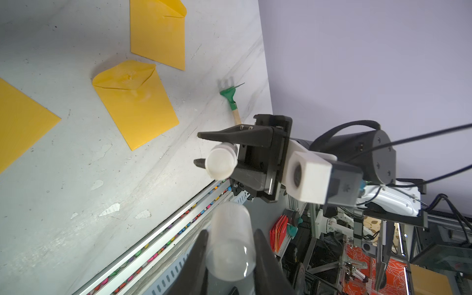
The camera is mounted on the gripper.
Question: If I'm looking into the lens and want the envelope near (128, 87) moved next to the wooden handle, do I move it to my right or left?
Answer: Left

Question: If the envelope were pushed sideways until it fit snugly against the wooden handle, which way would it travel in the photo, right or left?
Answer: Right

Question: Which of the envelope or the wooden handle would a ball rolled straight from the camera at constant speed hit first, if aimed at each in turn?
Answer: The envelope

Question: Compared with the wooden handle, does the envelope need the focus ring turned more toward minimum focus?
Answer: Yes

